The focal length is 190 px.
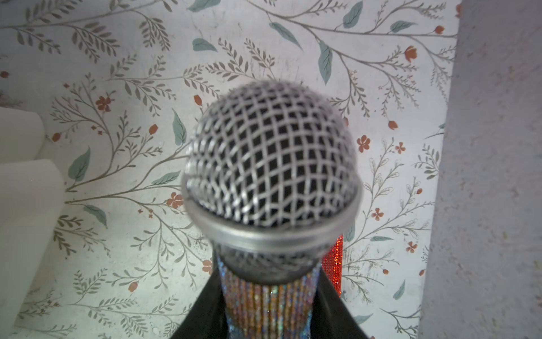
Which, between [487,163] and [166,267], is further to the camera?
[487,163]

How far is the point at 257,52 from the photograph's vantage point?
0.189m

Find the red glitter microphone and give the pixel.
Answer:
(332, 264)

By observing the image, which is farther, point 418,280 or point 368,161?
point 418,280

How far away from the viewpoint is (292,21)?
19.1 centimetres

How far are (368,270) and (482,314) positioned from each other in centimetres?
14.4

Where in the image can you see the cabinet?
(23,191)

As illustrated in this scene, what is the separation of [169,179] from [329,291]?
0.581 feet

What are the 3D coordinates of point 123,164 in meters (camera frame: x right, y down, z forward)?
(-0.141, -0.001, 0.183)

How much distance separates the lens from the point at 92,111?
176mm

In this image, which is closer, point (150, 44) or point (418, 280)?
point (150, 44)

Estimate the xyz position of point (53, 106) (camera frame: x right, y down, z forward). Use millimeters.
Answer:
(-196, -51, 172)

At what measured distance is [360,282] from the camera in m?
0.227

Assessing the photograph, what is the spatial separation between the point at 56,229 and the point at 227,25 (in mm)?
246

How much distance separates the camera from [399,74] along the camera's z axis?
0.209 metres

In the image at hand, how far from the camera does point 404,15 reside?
0.204 m

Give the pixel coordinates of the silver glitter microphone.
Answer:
(270, 164)

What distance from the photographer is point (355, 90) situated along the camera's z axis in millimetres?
205

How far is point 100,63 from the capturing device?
17.4cm

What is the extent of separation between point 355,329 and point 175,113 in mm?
198
